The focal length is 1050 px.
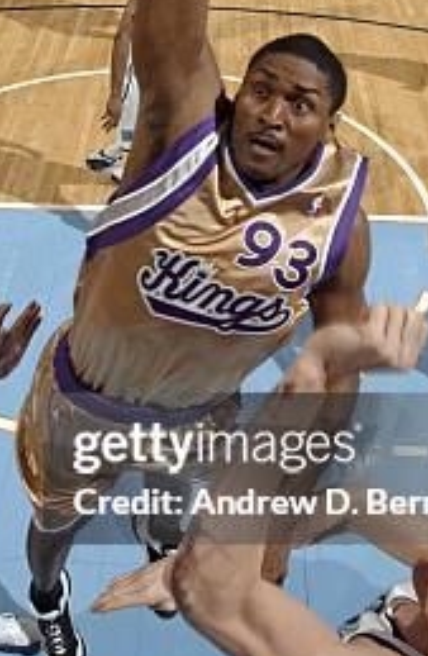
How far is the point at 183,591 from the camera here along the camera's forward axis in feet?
6.40

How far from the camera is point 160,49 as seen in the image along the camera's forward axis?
231 cm

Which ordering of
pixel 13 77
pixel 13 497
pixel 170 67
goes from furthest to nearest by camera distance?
1. pixel 13 77
2. pixel 13 497
3. pixel 170 67

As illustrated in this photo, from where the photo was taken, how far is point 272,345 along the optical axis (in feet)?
9.39

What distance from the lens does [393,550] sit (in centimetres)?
387

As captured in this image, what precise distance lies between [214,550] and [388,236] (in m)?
4.05

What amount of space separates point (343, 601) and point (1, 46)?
517cm

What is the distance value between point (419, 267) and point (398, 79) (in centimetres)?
228

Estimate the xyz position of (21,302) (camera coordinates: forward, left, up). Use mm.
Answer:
(5157, 953, 130)

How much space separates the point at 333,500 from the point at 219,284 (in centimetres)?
170

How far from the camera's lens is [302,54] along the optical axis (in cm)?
227

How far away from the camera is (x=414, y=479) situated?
443 centimetres

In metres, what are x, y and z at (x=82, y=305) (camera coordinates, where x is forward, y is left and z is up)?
(2.88, 0.36, 0.07)

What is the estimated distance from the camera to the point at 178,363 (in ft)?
9.37

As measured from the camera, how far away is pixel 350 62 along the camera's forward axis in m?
7.51

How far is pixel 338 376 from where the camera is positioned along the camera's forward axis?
1.97 meters

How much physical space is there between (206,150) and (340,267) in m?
0.44

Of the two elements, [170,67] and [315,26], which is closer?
[170,67]

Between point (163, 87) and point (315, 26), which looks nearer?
point (163, 87)

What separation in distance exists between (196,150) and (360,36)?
586 cm

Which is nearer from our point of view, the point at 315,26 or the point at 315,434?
the point at 315,434

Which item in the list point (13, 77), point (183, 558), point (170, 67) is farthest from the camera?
point (13, 77)

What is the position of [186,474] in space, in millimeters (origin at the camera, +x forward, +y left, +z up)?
(3379, 90, -457)
